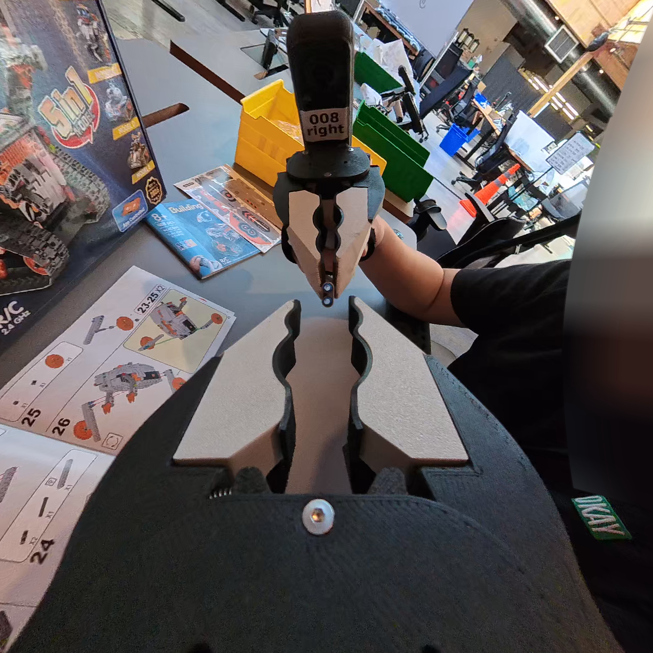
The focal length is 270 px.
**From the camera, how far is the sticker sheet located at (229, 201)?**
0.455 metres

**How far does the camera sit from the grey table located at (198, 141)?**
0.493 metres

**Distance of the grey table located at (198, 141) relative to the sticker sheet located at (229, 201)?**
0.149 metres

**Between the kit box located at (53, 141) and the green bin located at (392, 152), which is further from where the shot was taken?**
the green bin

